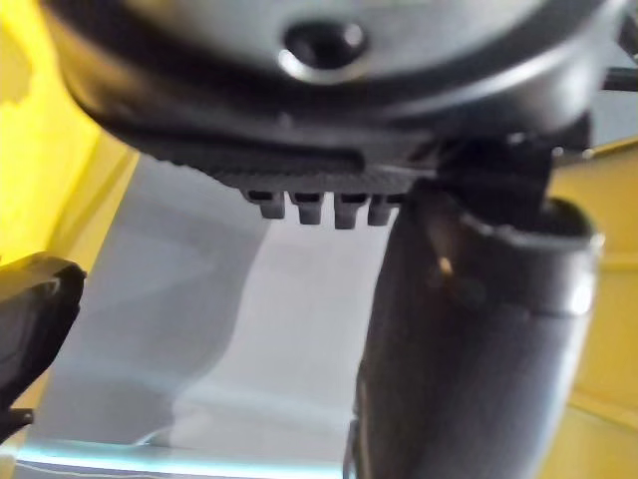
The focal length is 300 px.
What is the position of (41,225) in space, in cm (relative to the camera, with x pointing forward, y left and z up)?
(28.0, 27.6, 3.3)

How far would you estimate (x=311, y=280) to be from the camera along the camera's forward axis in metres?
0.66

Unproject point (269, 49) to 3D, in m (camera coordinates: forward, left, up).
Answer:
(0.042, 0.009, 0.029)

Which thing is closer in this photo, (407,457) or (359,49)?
(359,49)

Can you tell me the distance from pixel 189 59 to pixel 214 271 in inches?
23.69

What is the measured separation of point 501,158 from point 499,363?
1.33 inches

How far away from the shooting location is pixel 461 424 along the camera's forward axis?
0.05 meters

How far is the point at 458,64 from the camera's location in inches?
1.65

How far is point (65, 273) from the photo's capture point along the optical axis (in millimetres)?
289

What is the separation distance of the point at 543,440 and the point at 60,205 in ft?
1.37

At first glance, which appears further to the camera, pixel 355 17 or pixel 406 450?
pixel 406 450

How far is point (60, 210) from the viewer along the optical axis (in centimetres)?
30.9

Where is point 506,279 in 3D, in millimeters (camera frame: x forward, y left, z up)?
(45, -26, -3)

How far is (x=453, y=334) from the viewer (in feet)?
0.17

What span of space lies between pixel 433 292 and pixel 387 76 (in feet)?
0.12

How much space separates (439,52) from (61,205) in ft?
1.32

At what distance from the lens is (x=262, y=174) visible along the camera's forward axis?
0.06 m

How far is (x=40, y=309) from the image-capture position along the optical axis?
10.34 inches

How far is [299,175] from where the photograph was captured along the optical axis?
6.5cm
